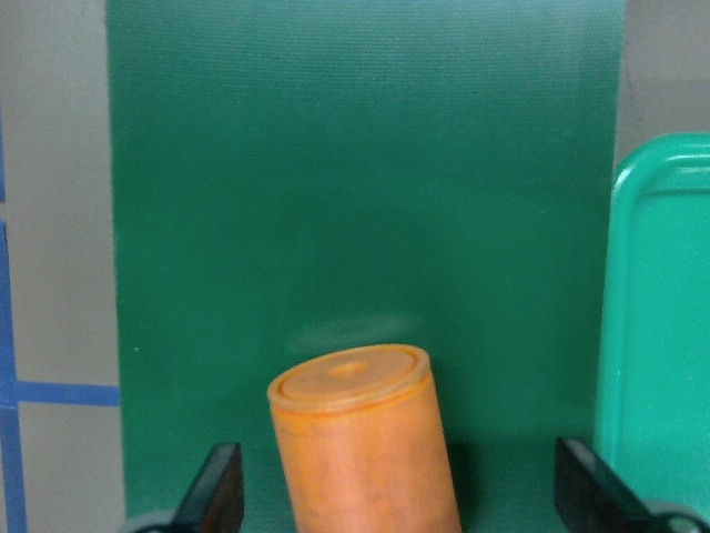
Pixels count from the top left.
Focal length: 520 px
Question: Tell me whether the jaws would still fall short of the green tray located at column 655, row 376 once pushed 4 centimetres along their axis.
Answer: yes

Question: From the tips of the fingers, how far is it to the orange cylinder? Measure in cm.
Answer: I estimate 3.8 centimetres.

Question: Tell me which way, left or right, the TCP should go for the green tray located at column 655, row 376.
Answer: It's right for the green tray located at column 655, row 376.

